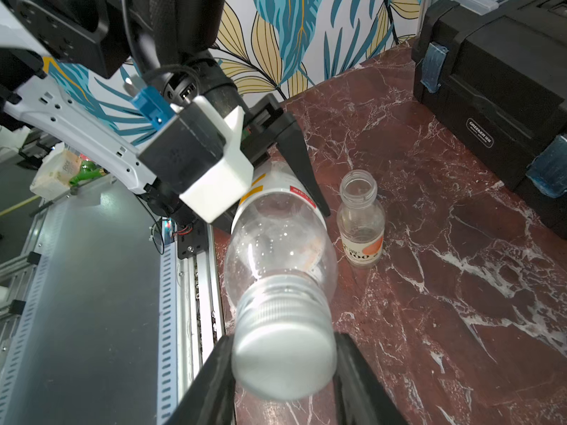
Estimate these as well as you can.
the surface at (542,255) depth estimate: 34.7 cm.
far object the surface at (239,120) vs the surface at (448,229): The surface at (448,229).
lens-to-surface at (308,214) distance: 14.0 cm.
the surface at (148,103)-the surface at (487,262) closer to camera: The surface at (148,103).
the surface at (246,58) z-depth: 64.2 cm.
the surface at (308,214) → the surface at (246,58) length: 64.7 cm.
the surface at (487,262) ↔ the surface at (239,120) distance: 41.9 cm.
